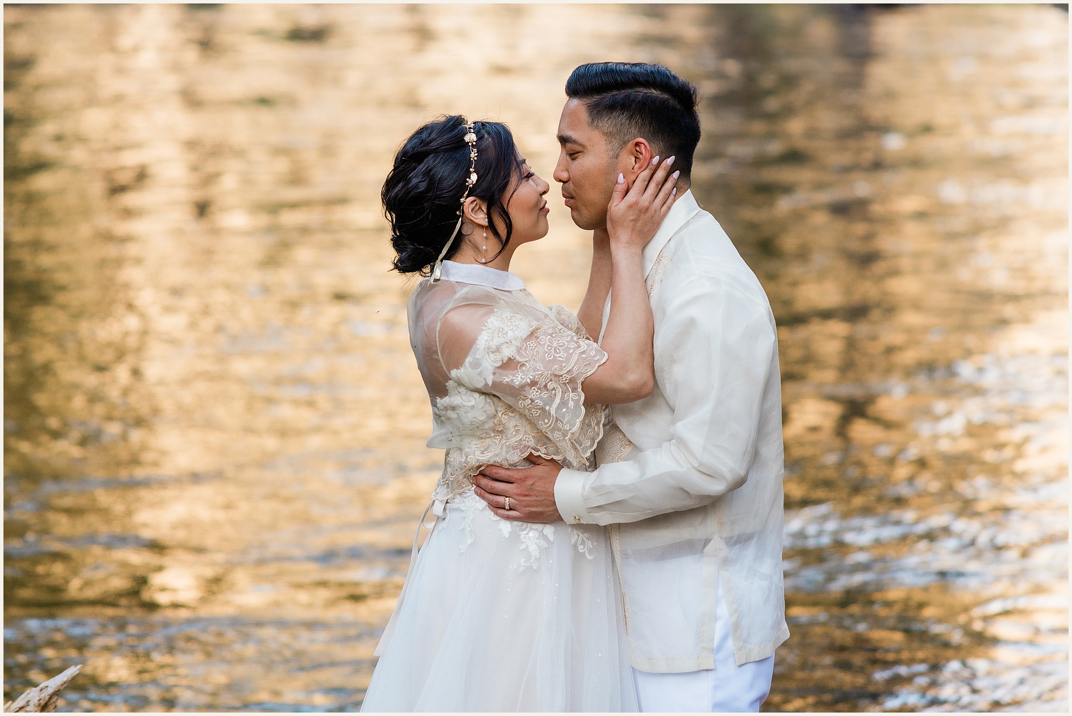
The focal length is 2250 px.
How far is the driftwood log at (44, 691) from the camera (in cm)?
837.5
